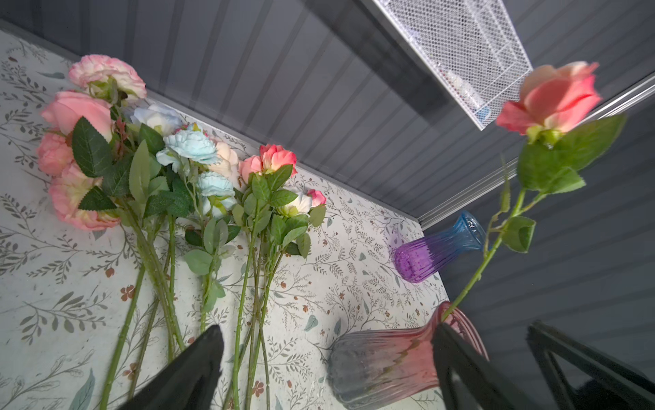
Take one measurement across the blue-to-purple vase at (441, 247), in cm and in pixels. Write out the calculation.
True size ≈ 23.7 cm
Edges: (398, 271), (480, 226)
Apparent size = √((480 - 398)² + (271 - 226)²) = 94 px
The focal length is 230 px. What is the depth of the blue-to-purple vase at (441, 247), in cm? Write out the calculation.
Distance from the camera = focal length · true size / apparent size = 230 · 23.7 / 94 = 58.0 cm
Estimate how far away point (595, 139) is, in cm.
19.7
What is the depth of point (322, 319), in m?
0.421
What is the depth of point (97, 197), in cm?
23.3
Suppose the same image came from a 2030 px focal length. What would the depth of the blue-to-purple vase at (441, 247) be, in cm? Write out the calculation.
Distance from the camera = focal length · true size / apparent size = 2030 · 23.7 / 94 = 511.8 cm
